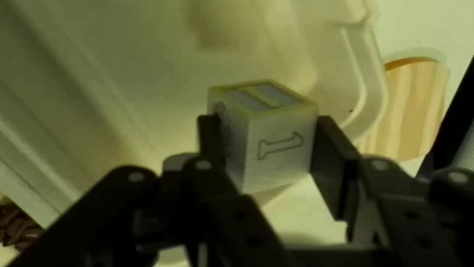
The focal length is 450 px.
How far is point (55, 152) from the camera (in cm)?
17.8
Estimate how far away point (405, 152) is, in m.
0.277
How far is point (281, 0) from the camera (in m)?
0.204
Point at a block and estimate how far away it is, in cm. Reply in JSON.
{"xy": [266, 113], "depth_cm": 15.4}
